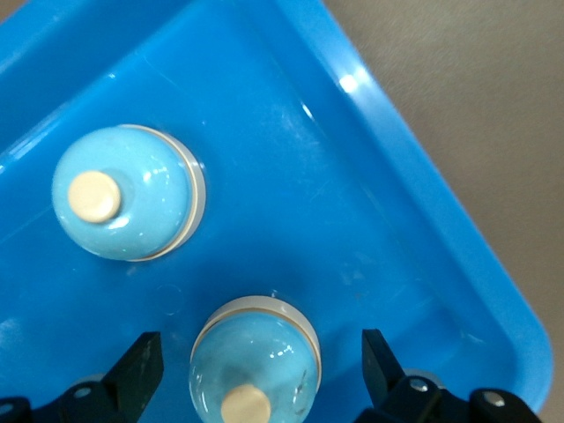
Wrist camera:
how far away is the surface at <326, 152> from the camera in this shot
6.6 inches

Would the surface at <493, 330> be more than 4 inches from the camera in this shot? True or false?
true

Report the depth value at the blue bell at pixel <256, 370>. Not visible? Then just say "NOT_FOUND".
5.3 inches

